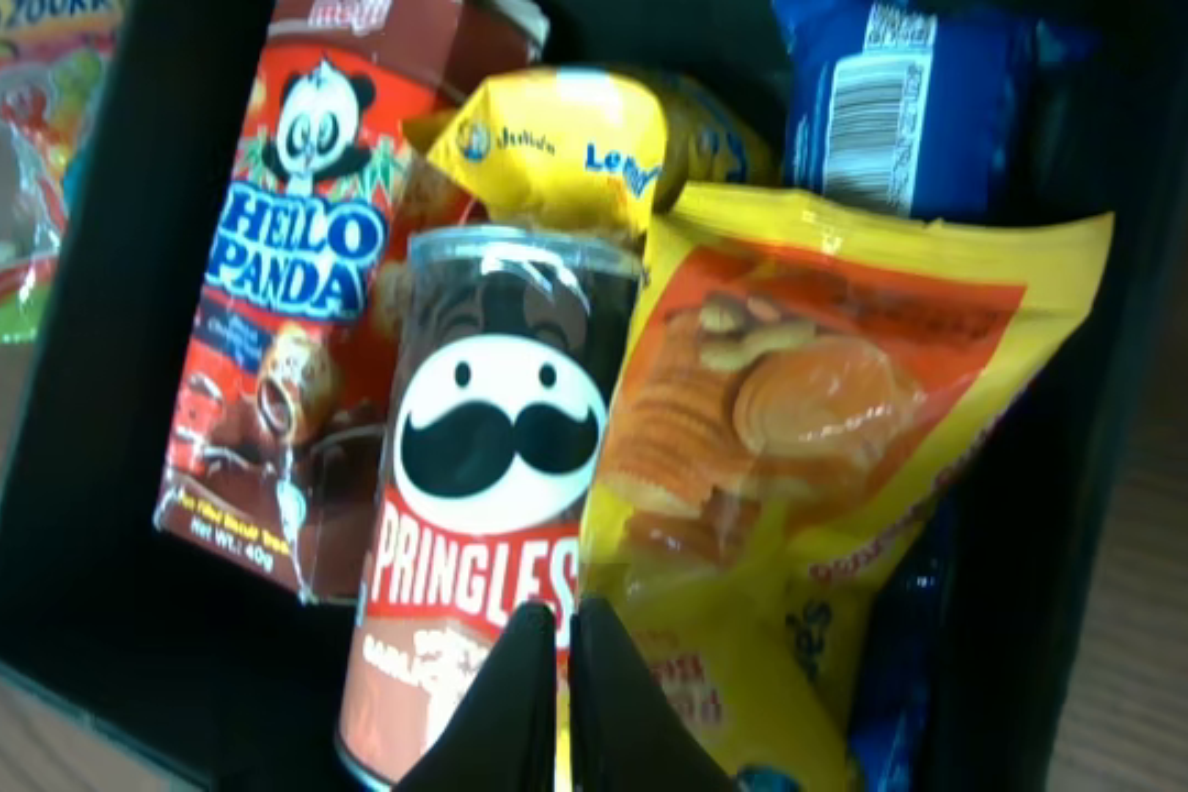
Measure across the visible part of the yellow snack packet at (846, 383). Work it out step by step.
True size ~ 5.4 cm
Endpoints: (831, 575), (860, 213)
Size in pixels = sqrt((860 - 831)**2 + (575 - 213)**2) = 363 px
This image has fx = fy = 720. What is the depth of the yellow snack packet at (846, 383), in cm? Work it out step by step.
Distance from the camera = focal length * true size / size in pixels = 720 * 5.4 / 363 = 10.7 cm
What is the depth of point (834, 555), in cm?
10.3
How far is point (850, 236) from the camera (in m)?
0.108
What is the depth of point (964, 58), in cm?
12.6
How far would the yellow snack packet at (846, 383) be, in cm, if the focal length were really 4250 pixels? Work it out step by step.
Distance from the camera = focal length * true size / size in pixels = 4250 * 5.4 / 363 = 63.2 cm
